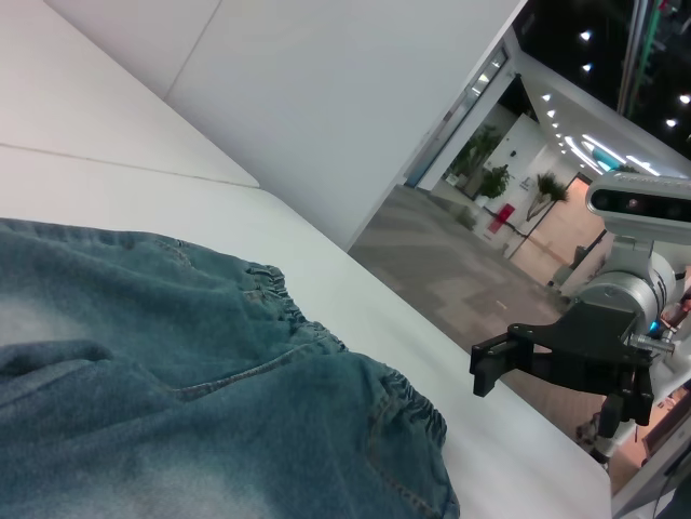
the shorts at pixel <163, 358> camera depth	39 cm.
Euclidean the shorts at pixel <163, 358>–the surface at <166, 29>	81 cm.
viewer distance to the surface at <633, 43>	461 cm.
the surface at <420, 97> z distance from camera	92 cm.
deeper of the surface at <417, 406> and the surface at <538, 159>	The surface at <538, 159>.
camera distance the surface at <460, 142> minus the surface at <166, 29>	480 cm.
